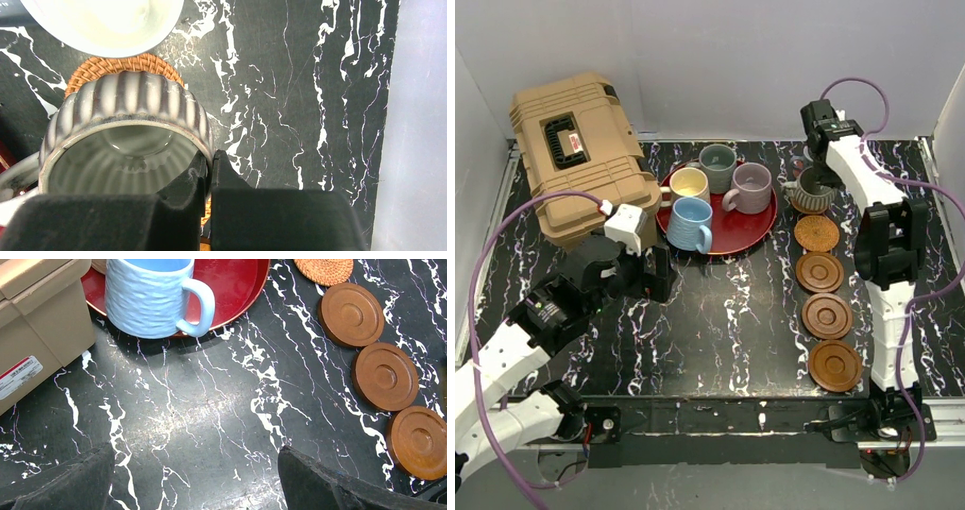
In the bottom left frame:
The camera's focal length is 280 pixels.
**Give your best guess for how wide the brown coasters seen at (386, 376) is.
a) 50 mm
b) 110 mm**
b

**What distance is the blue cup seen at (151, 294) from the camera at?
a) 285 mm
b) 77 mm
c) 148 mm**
a

